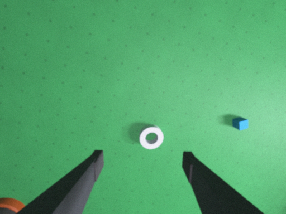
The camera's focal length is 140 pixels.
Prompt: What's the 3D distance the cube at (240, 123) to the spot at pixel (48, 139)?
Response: Roughly 46.5 cm in a straight line.

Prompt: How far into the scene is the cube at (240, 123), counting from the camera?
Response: About 34.3 cm.

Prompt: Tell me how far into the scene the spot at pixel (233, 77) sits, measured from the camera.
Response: Its depth is about 33.3 cm.

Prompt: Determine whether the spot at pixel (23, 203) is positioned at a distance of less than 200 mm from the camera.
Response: no

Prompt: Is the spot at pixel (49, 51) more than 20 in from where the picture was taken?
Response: no

